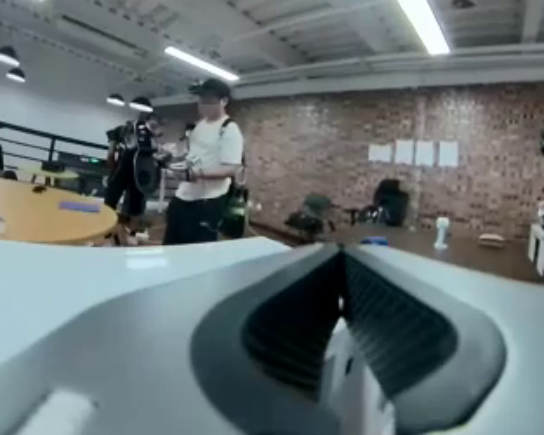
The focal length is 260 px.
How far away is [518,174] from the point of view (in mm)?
1980

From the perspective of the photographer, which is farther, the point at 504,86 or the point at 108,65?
the point at 108,65

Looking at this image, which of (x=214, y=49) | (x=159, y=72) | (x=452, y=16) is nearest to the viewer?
(x=452, y=16)

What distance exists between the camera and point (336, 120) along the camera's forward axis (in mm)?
3391

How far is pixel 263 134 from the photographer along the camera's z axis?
435.1 centimetres

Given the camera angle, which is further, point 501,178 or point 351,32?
point 351,32

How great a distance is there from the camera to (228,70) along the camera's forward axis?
3.47 metres

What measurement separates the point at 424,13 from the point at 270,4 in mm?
1859

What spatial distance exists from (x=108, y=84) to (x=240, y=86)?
2489 millimetres

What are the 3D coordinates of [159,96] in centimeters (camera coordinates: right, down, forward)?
(-232.2, -219.4, 476.0)

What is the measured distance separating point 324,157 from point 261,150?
49.55 inches

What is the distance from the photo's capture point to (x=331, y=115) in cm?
344.6

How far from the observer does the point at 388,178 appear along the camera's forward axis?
2.95 meters

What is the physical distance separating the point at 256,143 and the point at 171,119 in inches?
71.84

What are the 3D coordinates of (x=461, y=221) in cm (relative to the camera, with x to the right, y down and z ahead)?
(198.1, 17.9, 243.8)

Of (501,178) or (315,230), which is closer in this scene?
(501,178)

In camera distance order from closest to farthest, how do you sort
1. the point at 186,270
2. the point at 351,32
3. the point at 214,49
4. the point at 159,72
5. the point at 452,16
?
the point at 186,270 → the point at 452,16 → the point at 351,32 → the point at 214,49 → the point at 159,72

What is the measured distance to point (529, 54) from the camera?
141.1cm

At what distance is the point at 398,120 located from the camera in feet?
9.15

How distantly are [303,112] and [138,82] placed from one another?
327.9cm

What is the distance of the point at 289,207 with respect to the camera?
13.181 ft

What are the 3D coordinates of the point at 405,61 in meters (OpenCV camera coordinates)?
(1.499, -1.699, 2.330)

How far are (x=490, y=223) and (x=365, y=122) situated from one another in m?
1.95
